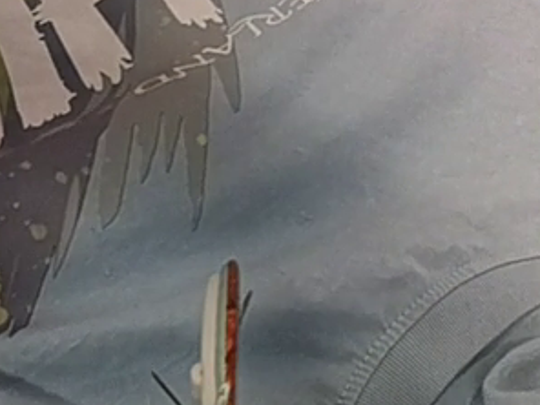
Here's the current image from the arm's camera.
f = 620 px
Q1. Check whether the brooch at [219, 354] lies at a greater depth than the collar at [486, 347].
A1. No.

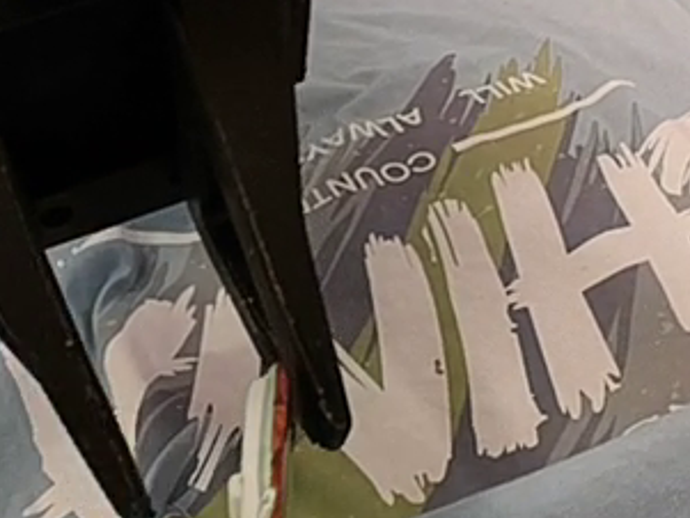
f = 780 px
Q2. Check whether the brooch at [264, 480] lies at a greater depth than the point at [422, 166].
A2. No.

